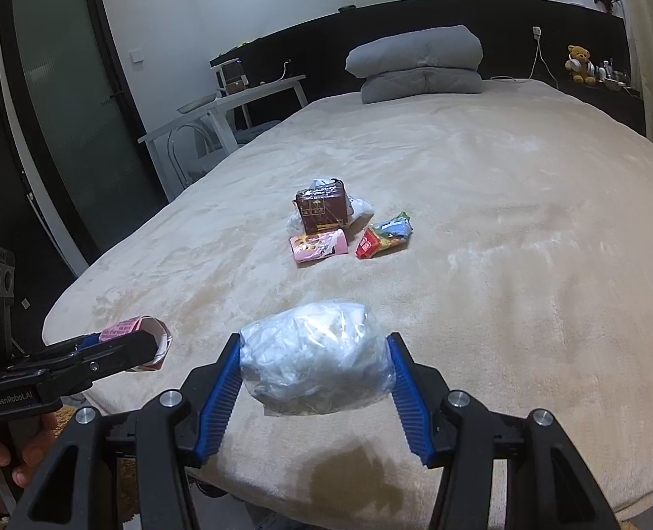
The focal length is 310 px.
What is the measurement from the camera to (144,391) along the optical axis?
265 mm

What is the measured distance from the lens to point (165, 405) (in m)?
0.068

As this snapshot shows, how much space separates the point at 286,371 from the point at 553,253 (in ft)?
0.956

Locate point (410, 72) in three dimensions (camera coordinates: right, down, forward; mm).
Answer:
(406, -909, 1193)

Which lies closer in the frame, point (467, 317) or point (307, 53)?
point (467, 317)

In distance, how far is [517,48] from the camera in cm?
117.7

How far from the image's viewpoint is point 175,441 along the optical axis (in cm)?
5.9

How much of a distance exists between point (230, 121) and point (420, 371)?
2358 millimetres

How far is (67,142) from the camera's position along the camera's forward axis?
977 mm

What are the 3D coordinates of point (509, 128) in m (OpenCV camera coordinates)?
(0.443, -0.326, 0.576)

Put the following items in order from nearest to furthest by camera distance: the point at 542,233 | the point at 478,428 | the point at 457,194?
the point at 478,428 < the point at 542,233 < the point at 457,194

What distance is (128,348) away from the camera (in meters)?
0.134

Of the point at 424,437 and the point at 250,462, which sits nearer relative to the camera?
the point at 424,437

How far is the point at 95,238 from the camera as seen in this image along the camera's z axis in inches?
47.23

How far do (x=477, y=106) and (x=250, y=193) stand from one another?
806 millimetres

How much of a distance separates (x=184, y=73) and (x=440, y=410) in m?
2.296

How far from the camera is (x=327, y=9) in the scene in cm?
144.2
